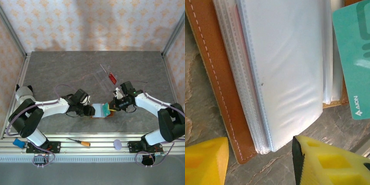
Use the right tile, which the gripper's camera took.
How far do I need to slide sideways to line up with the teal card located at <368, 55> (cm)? 7.1cm to the right, approximately.
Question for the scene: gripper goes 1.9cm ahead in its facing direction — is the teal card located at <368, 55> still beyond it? Yes
